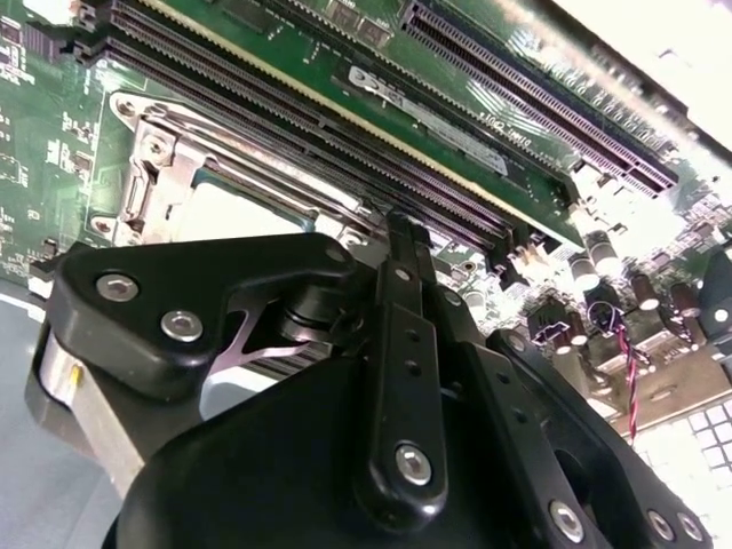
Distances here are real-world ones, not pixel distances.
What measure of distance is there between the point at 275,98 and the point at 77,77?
0.197 ft

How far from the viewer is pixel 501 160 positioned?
122 millimetres

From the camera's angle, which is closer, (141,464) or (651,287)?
(141,464)

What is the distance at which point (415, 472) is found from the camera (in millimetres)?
62

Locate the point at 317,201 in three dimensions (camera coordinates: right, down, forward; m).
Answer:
(-0.016, -0.024, 0.152)

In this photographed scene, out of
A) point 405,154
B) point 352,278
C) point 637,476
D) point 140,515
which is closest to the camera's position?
point 140,515

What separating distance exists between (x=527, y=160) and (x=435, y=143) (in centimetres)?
3.9

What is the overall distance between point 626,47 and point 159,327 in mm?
72

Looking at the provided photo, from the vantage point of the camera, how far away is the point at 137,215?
16.0cm

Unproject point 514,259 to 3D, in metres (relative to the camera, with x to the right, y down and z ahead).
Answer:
(0.049, -0.004, 0.149)

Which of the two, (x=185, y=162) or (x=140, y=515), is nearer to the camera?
(x=140, y=515)

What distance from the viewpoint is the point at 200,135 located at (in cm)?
13.7

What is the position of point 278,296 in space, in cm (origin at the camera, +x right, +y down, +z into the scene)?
(-2.0, 0.6, 10.4)

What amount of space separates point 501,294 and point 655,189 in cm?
6.7

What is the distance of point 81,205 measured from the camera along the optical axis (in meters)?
0.167

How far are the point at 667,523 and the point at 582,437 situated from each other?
0.020 metres

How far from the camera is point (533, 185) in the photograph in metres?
0.125

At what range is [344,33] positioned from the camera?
0.382ft

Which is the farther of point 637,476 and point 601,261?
point 601,261

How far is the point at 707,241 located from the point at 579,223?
61 mm

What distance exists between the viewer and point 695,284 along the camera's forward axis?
16.4 cm

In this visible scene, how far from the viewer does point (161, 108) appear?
134 millimetres

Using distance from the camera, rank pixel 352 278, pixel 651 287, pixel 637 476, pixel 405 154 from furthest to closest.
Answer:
pixel 651 287, pixel 405 154, pixel 352 278, pixel 637 476
